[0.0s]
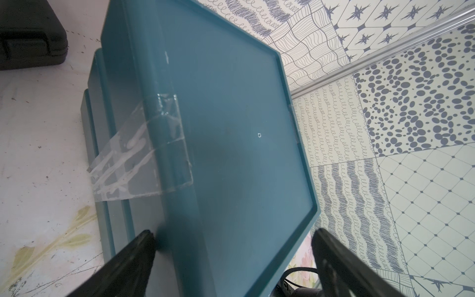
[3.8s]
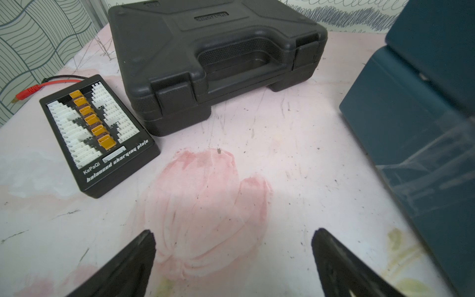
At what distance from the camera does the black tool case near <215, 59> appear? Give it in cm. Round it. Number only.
19

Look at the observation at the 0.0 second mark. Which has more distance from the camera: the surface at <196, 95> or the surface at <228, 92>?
surface at <228, 92>

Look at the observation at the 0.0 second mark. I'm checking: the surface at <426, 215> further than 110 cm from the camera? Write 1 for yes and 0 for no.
0

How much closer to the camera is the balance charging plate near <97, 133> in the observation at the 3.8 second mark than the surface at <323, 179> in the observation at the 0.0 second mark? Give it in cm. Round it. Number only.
56

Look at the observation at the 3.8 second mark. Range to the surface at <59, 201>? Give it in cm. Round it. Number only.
15

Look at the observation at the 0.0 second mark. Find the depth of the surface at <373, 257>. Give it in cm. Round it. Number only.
59

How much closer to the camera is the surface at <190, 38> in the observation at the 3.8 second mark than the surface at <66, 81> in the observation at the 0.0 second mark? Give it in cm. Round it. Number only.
6

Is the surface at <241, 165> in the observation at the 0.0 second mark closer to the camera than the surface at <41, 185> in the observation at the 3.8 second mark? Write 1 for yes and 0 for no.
1

